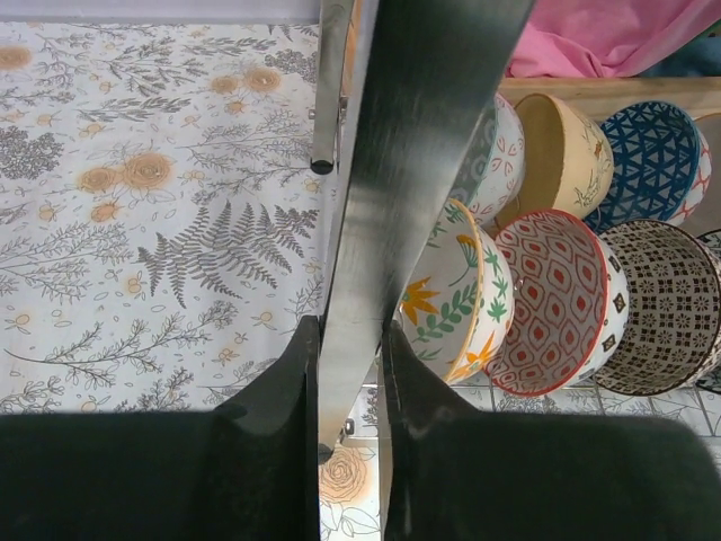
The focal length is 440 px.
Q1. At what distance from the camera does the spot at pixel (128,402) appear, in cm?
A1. Around 29.8 centimetres.

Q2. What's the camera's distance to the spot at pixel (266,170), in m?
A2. Around 0.418 metres.

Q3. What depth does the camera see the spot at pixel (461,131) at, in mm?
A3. Around 69 millimetres.

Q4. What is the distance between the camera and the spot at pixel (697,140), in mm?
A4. Around 300 millimetres.

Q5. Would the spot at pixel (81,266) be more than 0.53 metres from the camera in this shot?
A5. No.

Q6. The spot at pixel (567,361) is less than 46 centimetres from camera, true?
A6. Yes.

